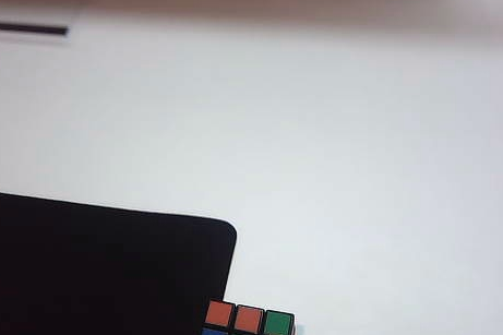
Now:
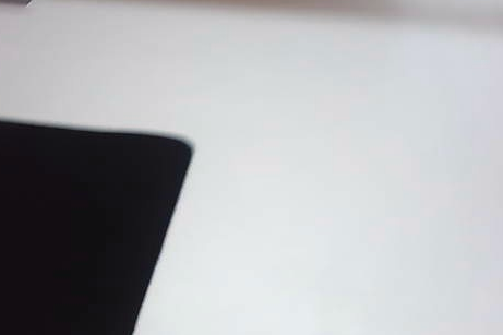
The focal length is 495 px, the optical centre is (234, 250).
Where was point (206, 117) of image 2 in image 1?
[252, 191]
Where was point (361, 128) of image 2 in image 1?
[407, 202]
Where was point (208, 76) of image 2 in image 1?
[252, 135]
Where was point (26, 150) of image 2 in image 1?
[86, 239]
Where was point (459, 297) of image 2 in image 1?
out of view
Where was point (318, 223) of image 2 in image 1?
[360, 326]
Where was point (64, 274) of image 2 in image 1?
out of view
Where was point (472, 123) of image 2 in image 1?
out of view
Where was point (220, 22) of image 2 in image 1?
[263, 55]
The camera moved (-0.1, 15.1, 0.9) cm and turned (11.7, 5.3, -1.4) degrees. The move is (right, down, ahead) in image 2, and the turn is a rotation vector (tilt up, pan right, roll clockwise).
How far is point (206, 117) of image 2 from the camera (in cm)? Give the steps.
Match in image 1: (252, 191)
Lens distortion: small
Corrected for the turn = (252, 191) rotated by (-11.7, -5.3, 1.4) degrees = (206, 292)
Disparity in y = 292 - 117 = 175 px
Pixels from centre = 292 - 250 = 42 px
Depth = (focal length * move down - pixels from centre * move ahead) / disparity = (495 * 15.1 - 42 * 0.9) / 175 = (7474.5 - 37.8) / 175 = 7436.7 / 175 = 42.5 cm
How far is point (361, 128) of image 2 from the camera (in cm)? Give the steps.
Match in image 1: (407, 202)
Lens distortion: small
Corrected for the turn = (407, 202) rotated by (-11.7, -5.3, 1.4) degrees = (357, 307)
Disparity in y = 307 - 128 = 179 px
Pixels from centre = 307 - 250 = 57 px
Depth = (focal length * move down - pixels from centre * move ahead) / disparity = (495 * 15.1 - 57 * 0.9) / 179 = (7474.5 - 51.3) / 179 = 7423.2 / 179 = 41.5 cm
